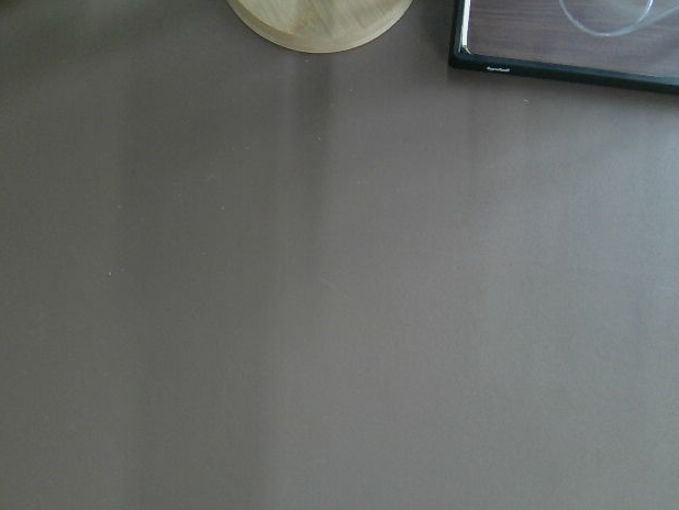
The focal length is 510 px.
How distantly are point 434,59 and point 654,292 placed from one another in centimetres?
22.3

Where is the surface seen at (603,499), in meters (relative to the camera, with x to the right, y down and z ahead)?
(0.182, 0.168, 0.348)

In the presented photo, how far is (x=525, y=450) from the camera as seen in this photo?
13.71 inches

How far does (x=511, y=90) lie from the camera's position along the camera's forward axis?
13.98 inches

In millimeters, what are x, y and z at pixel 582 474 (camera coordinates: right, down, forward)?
(167, 151, 348)

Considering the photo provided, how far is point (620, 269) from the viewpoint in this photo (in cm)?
35.2

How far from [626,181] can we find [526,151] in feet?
0.240

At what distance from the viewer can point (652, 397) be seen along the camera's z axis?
1.148 feet

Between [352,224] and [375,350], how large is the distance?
8.8 centimetres

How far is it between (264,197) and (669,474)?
0.339m

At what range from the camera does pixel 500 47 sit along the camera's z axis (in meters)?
0.347

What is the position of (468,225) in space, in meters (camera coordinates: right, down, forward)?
(0.090, -0.020, 0.352)

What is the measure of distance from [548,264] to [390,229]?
0.112 metres

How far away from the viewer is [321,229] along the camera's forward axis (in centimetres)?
35.2

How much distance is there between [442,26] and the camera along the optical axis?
1.168ft

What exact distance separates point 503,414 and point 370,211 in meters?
0.167

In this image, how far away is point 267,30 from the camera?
1.142 ft

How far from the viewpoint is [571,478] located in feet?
1.141
